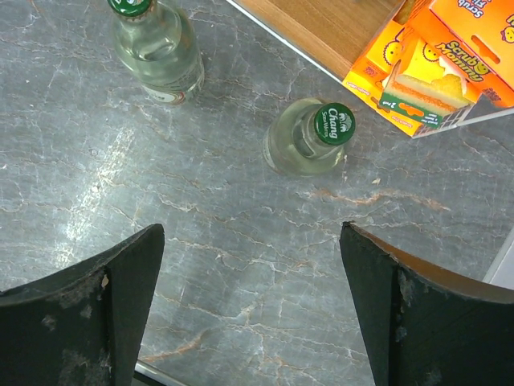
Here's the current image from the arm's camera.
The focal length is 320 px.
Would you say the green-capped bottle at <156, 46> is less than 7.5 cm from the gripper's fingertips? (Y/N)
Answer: N.
